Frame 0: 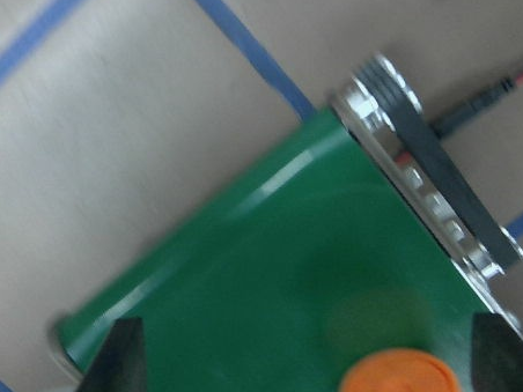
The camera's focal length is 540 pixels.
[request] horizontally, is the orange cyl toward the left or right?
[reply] right
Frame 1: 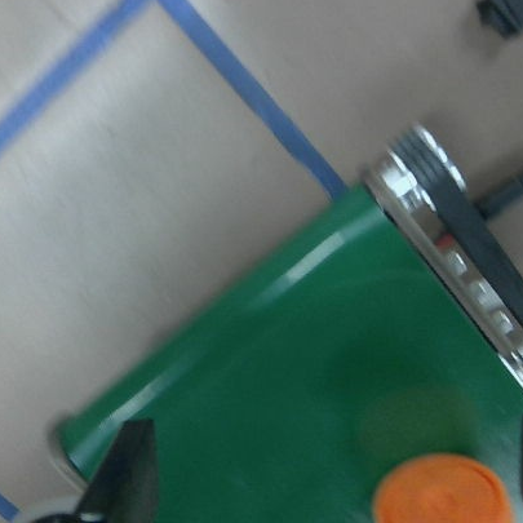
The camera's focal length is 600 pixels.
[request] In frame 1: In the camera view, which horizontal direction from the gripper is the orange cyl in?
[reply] right
